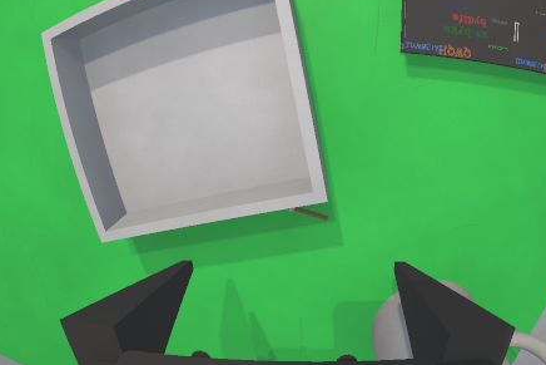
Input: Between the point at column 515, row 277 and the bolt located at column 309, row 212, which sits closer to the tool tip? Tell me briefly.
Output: It would be the bolt located at column 309, row 212.
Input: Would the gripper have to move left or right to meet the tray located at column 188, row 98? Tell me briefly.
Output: Left.
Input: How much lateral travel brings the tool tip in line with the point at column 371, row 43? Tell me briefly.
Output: Maybe 0.036 m right.
